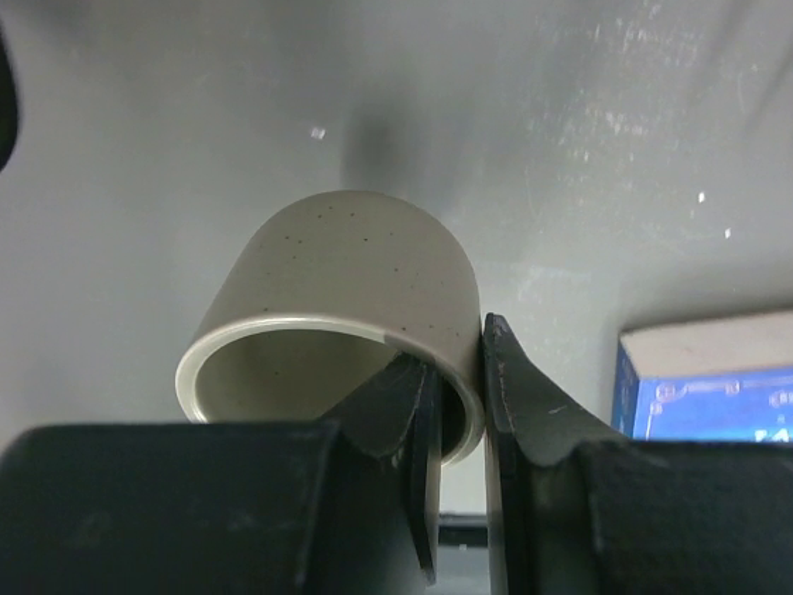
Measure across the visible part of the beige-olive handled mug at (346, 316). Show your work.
Actual span ≈ 5.5 cm
Opposite edges: (217, 296), (478, 338)
Span in pixels = √((478 − 217)² + (338 − 296)²) = 264 px
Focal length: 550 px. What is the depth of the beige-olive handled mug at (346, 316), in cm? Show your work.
Distance from the camera = focal length × actual span ÷ span in pixels = 550 × 5.5 ÷ 264 = 11.5 cm
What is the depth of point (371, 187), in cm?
18.3
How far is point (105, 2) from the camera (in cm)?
14.4
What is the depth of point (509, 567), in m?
0.069
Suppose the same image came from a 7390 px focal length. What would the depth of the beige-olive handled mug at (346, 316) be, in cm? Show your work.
Distance from the camera = focal length × actual span ÷ span in pixels = 7390 × 5.5 ÷ 264 = 154.0 cm
